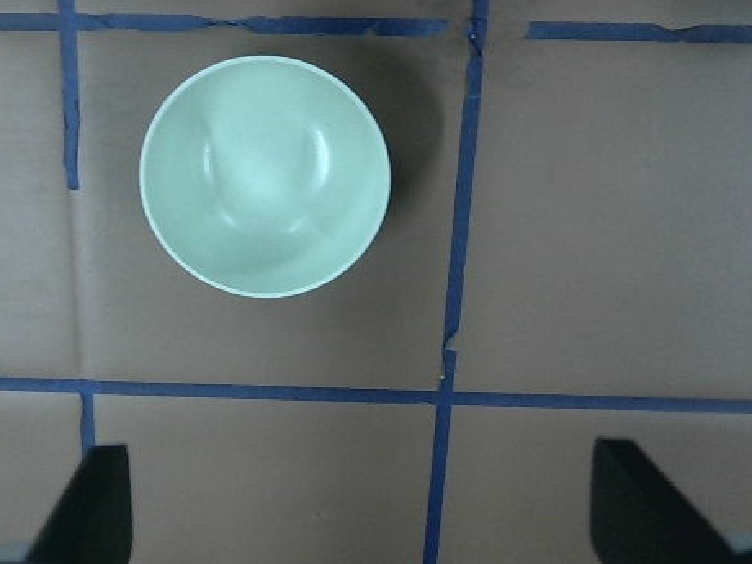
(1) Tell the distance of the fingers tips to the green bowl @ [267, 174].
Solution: 30.7 centimetres.
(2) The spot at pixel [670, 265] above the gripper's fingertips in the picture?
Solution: Yes.
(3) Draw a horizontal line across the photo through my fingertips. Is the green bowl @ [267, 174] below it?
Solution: No.
